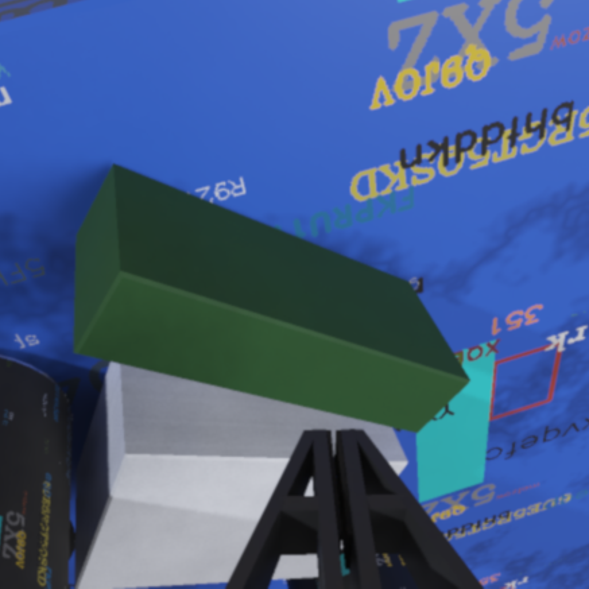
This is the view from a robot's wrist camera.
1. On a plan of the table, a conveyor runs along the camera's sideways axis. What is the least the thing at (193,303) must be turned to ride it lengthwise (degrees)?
~34°
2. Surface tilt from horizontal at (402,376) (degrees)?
~0°
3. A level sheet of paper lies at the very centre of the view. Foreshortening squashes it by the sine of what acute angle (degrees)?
~46°
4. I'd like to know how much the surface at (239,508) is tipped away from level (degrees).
~0°
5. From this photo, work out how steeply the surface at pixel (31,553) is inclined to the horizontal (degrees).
~90°
